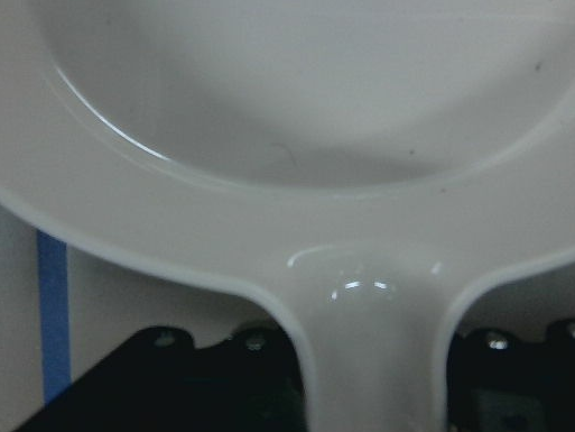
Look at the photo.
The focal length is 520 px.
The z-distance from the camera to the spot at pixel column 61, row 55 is 15.9 cm.
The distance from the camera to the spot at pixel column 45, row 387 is 18.1 cm.
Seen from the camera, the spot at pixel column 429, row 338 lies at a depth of 11.7 cm.
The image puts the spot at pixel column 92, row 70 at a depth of 16.0 cm.
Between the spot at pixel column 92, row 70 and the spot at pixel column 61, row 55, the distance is 1.0 cm.
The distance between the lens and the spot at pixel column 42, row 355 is 18.0 cm.
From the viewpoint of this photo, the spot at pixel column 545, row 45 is 15.3 cm away.
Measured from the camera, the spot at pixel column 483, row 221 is 14.4 cm away.
